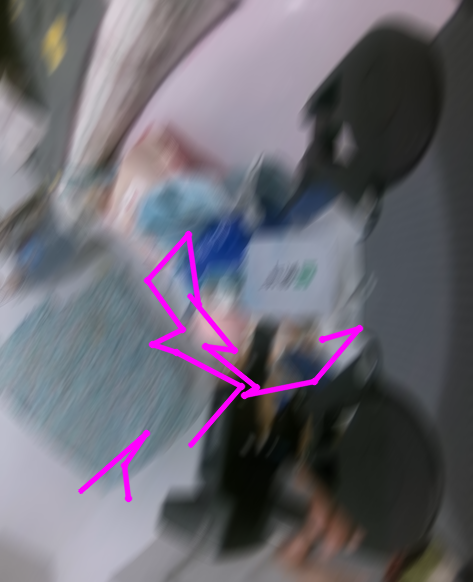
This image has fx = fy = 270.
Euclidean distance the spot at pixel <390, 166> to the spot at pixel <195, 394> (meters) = 2.05
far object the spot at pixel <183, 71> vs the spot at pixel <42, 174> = spot at pixel <42, 174>
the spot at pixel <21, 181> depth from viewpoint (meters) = 1.28
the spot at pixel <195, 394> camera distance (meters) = 1.91
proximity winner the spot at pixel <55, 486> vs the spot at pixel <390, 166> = spot at pixel <390, 166>
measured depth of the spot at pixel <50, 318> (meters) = 1.44
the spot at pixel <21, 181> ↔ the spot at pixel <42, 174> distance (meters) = 1.24
